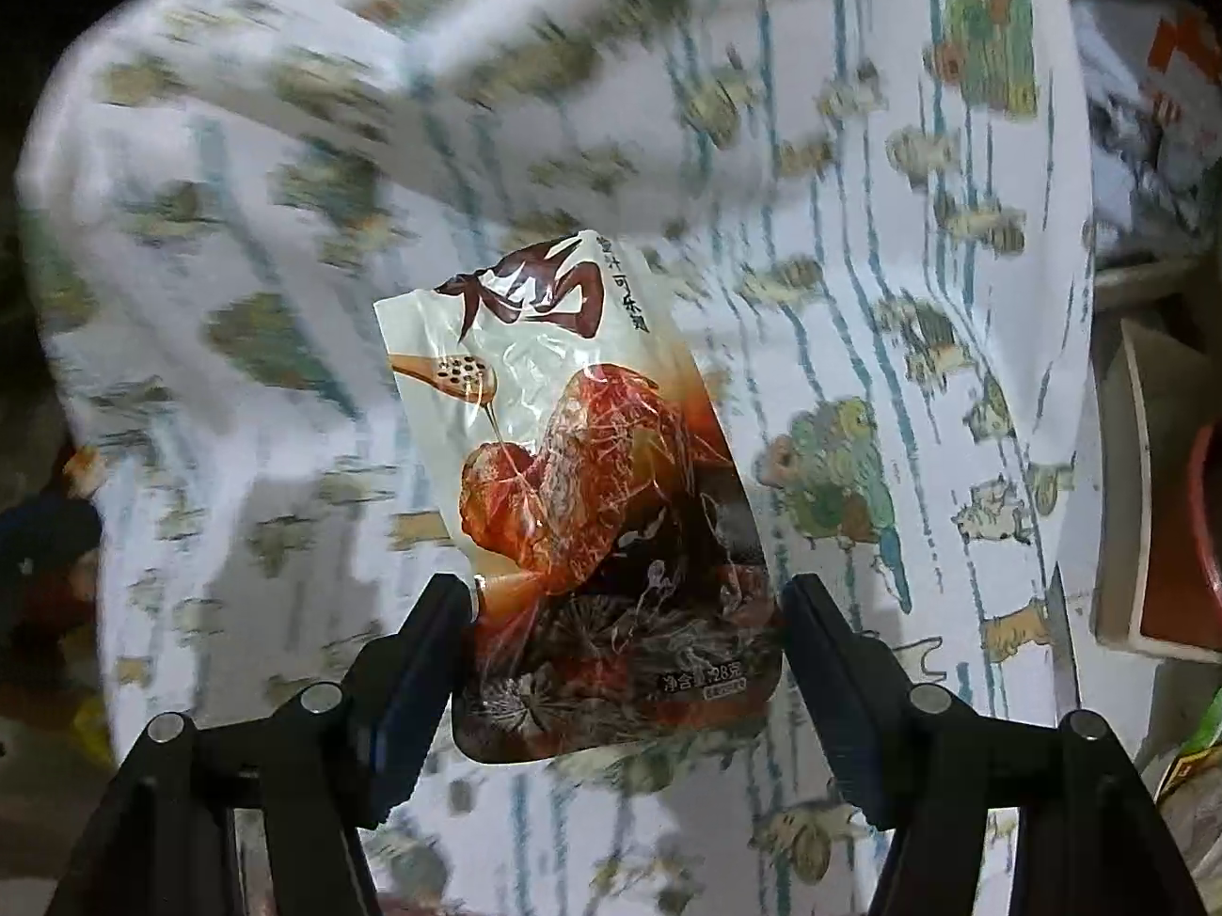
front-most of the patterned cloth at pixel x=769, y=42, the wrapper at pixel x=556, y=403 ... the wrapper
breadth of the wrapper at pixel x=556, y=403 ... 6.3 centimetres
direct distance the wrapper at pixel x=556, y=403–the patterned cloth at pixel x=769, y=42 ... 20.5 centimetres
